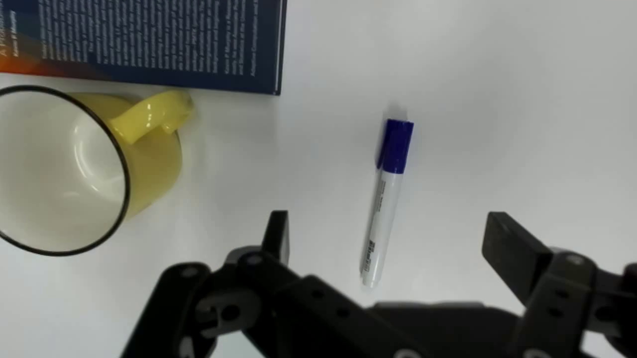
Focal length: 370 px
Looking at this photo's reflection in a mirror, which side of the picture is the mug on, right or left?

right

To hold on to the mug with a single half-width crop, which side should I cut away, left or right?

right

